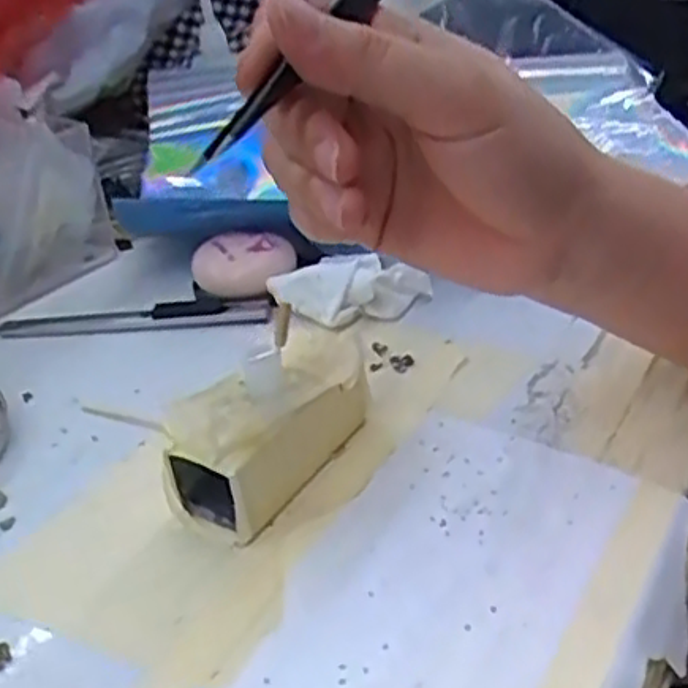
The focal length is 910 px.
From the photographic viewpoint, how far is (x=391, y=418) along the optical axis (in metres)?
0.36

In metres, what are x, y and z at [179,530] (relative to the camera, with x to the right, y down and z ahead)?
(-0.057, 0.065, 0.315)

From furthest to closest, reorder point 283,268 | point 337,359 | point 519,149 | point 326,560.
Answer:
point 283,268, point 337,359, point 326,560, point 519,149

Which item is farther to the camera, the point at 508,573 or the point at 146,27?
the point at 146,27

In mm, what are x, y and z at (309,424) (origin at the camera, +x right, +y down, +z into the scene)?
(-12, 29, 321)

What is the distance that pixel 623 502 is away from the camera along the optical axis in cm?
30.1

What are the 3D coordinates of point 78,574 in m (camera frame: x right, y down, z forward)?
(-0.088, 0.077, 0.303)

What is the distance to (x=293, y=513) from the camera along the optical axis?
315mm

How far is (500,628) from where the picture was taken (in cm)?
26.3

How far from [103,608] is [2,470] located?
8.8 centimetres

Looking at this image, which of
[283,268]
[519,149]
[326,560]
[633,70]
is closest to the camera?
[519,149]

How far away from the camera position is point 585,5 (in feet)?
1.99

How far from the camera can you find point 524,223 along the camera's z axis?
0.905ft

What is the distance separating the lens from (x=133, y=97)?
635mm

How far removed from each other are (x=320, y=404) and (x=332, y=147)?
3.97 inches

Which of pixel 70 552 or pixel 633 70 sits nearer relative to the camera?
pixel 70 552

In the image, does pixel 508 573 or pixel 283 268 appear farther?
pixel 283 268

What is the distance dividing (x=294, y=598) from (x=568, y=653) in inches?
3.31

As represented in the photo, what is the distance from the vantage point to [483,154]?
260mm

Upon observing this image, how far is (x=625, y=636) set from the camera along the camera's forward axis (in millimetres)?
253

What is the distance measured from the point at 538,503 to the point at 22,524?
0.594 feet

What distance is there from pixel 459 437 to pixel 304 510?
66mm

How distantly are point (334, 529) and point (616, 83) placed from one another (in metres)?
0.39
